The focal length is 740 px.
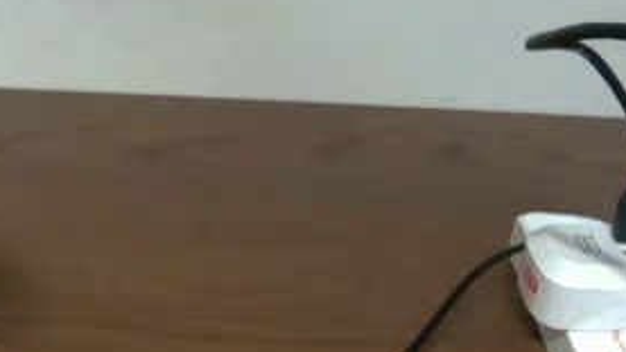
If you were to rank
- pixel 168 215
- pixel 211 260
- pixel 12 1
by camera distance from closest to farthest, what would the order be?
pixel 211 260 < pixel 168 215 < pixel 12 1

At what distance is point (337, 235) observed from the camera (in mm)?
438

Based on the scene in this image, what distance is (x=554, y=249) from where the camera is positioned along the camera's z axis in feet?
1.17

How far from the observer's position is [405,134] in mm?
565

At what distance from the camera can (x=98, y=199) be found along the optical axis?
0.46 metres

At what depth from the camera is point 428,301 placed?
1.272ft

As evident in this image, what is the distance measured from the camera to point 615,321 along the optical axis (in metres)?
0.34

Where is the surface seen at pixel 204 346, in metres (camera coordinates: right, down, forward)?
(-0.052, 0.082, 0.348)

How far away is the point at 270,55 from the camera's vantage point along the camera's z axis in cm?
58.9

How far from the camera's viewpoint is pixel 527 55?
591mm

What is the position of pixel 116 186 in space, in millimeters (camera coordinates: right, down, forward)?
(-129, 7, 475)

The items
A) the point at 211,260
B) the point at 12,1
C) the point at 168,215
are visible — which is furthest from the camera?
the point at 12,1

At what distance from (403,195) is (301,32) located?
0.561 ft

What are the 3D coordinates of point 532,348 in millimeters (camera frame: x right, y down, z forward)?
(106, 84, 360)

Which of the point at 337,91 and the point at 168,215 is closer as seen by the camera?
the point at 168,215

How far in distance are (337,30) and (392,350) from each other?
302mm

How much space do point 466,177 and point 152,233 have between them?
0.22 metres

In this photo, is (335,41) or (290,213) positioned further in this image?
(335,41)

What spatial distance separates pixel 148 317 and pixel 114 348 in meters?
0.03

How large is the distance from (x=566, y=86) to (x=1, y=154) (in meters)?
0.44

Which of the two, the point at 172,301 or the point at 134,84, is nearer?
the point at 172,301

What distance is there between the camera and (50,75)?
23.43 inches

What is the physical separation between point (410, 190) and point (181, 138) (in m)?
0.17
